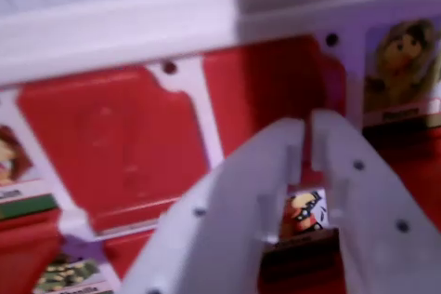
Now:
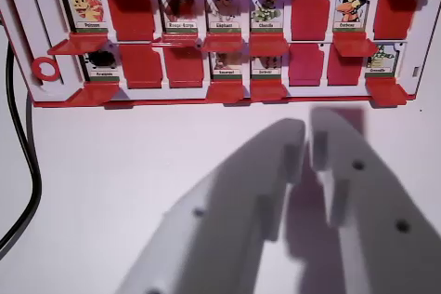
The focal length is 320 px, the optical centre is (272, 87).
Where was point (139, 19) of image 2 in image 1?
out of view
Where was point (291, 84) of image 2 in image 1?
out of view
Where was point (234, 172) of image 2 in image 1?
on the gripper
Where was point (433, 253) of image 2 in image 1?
on the gripper
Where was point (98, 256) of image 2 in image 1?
out of view
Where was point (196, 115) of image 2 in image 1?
out of view
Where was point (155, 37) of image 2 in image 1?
out of view
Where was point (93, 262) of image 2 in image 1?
out of view
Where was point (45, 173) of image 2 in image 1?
out of view
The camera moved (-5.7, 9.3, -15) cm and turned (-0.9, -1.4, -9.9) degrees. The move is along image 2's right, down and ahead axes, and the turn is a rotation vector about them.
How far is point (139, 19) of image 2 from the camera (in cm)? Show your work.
Match in image 1: out of view, so can't triangulate
Depth ~ 22.8 cm
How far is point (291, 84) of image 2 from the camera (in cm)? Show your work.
Match in image 1: out of view, so can't triangulate
Depth ~ 26.0 cm
